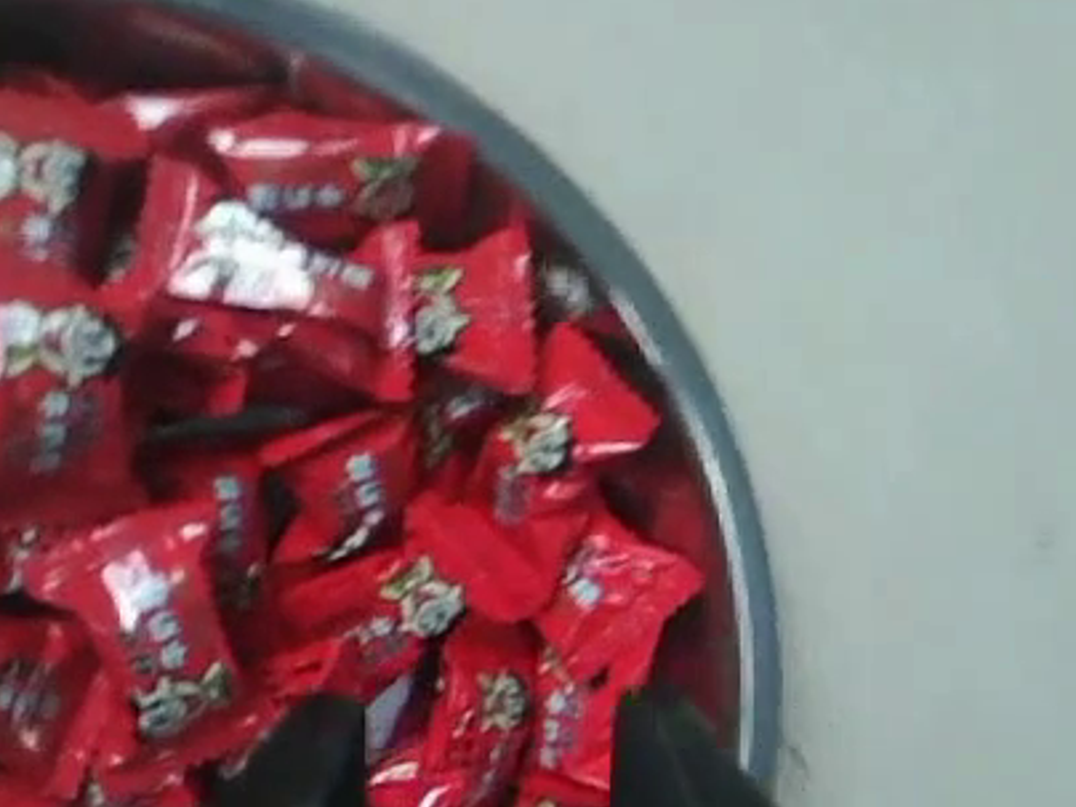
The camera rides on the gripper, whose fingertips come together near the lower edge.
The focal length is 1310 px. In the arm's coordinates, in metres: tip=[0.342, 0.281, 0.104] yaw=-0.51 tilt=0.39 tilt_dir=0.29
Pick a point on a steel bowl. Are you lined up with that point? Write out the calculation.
Steel bowl: at (57, 1)
Where the gripper would land: (307, 566)
Error right in the image: about -0.039 m
Error up in the image: about 0.089 m
Image right, in the arm's axes = (cos(yaw), sin(yaw)) = (cos(-0.51), sin(-0.51)) = (0.873, -0.488)
Image up, in the arm's axes = (-sin(yaw), cos(yaw)) = (0.488, 0.873)
Move = error right * image right + error up * image up = -0.039 * (0.873, -0.488) + 0.089 * (0.488, 0.873) = (0.009, 0.097) m
Target = tip + move = (0.342, 0.281) + (0.009, 0.097) = (0.351, 0.378) m
Distance to move = sqrt(0.009^2 + 0.097^2) = 0.097 m
Lined up (within 0.02 m)? 0.097 >= 0.02, so no
